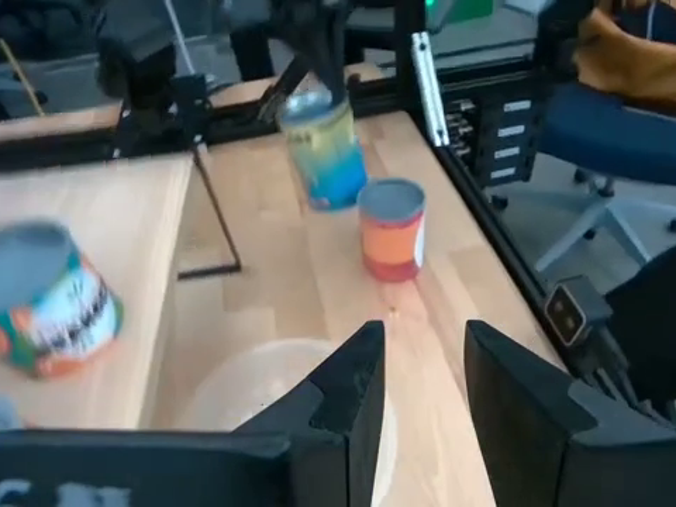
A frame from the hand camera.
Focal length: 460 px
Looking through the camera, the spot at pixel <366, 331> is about 3.8 inches away.
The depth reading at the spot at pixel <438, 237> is 19.7 inches.
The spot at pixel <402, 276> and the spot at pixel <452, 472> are 7.4 inches apart.
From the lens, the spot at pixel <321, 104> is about 16.6 inches away.
